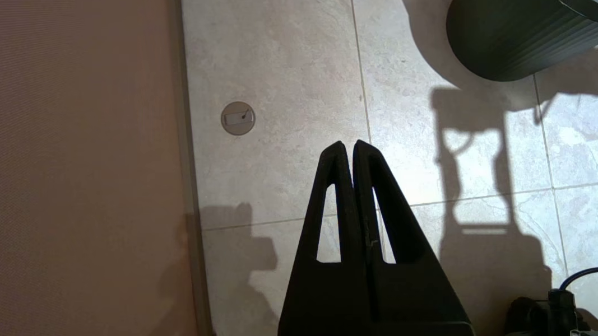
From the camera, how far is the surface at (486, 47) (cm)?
Approximately 53.9 centimetres.
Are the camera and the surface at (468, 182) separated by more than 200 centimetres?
Nope.
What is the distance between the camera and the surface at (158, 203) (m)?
Approximately 0.476 metres.
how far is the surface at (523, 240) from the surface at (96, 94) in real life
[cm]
Approximately 65.6 centimetres.
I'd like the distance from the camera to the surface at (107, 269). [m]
Approximately 0.356 metres.
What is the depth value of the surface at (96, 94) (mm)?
Approximately 365 millimetres.
